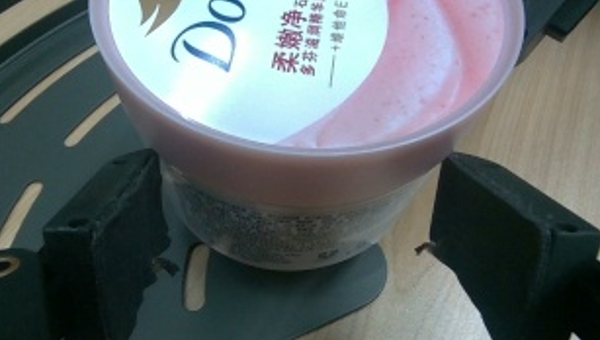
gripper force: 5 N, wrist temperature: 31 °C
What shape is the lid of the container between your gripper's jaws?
The lid is round.
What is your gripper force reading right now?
It reads 5 N.
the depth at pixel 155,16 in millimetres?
78 millimetres
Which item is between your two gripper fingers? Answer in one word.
Tub
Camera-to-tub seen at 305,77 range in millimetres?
74 millimetres
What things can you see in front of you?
I can see a pink and white Dove tub, a dark slotted plate, a light wooden surface and two black gripper jaws.
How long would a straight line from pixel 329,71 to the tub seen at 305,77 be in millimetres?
4 millimetres
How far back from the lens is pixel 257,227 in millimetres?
91 millimetres
